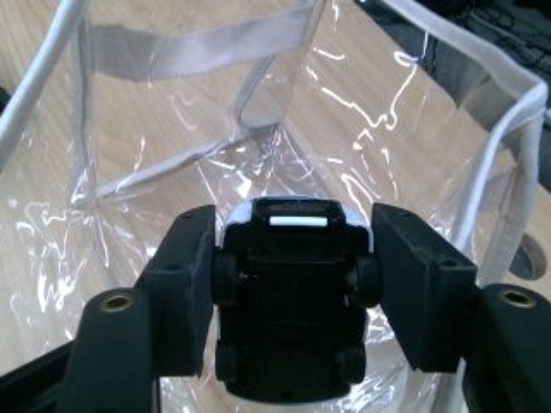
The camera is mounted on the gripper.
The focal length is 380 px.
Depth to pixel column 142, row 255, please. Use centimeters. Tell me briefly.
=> Along the camera's viewing axis, pixel column 142, row 255 is 27.9 centimeters out.
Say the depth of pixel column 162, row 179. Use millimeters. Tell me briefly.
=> The distance between the lens and pixel column 162, row 179 is 311 millimeters.
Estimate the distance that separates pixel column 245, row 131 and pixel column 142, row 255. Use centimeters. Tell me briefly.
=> distance from pixel column 245, row 131 to pixel column 142, row 255 is roughly 14.2 centimeters
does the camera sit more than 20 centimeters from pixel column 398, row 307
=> no
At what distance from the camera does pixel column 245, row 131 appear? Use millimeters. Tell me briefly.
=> The z-distance from the camera to pixel column 245, row 131 is 339 millimeters.
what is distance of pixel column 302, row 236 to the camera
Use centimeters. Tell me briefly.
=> The range from the camera to pixel column 302, row 236 is 9.6 centimeters.
